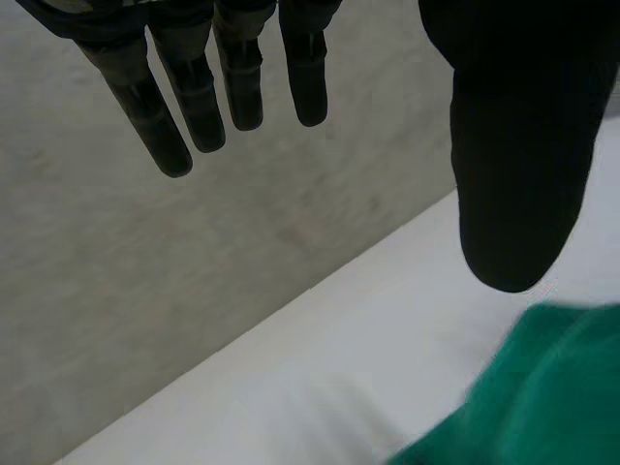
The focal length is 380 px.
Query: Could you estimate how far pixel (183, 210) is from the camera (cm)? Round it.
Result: approximately 64 cm
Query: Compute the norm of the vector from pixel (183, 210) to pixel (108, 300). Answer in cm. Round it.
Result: approximately 19 cm
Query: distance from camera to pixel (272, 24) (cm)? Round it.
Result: approximately 68 cm
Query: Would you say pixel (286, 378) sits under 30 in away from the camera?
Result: yes
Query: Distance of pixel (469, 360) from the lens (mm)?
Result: approximately 330 mm
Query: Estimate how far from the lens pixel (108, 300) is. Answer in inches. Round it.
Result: approximately 24 in
